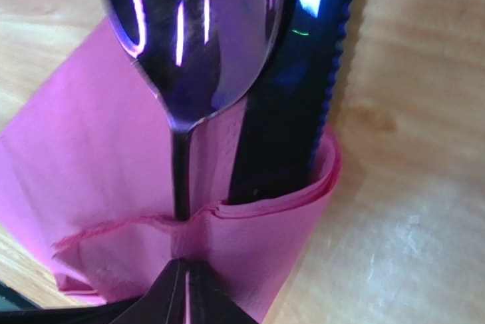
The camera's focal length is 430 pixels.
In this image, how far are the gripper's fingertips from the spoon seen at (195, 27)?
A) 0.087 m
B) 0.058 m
A
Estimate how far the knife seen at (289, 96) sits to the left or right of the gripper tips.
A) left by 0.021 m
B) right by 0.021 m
B
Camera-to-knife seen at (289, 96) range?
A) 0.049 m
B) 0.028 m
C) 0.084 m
C
